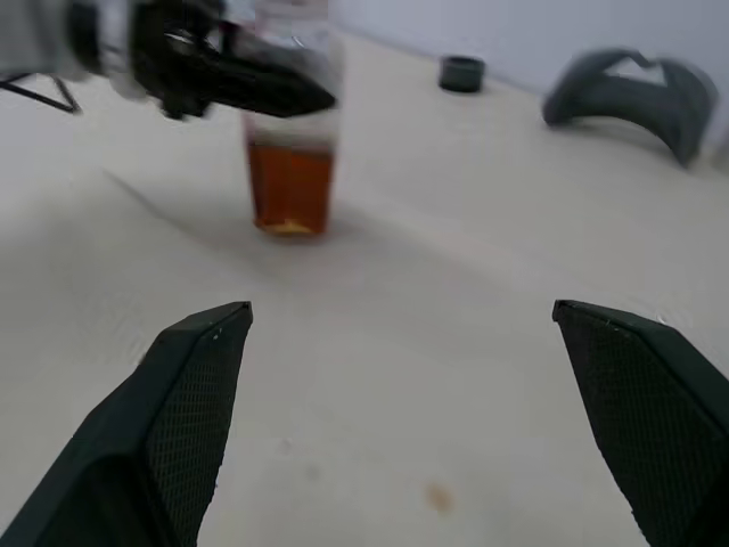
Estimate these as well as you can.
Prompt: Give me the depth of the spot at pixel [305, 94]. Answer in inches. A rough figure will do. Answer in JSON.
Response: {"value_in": 9}

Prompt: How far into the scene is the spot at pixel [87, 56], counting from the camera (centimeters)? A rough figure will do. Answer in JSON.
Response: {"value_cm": 23}

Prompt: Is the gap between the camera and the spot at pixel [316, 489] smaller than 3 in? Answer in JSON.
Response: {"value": false}

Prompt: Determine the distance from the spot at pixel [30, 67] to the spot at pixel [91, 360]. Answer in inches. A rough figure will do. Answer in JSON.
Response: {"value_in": 6}

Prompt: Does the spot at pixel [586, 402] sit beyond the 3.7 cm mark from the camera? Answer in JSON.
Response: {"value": true}

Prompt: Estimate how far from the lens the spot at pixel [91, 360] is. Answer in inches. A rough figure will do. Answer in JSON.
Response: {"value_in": 9}

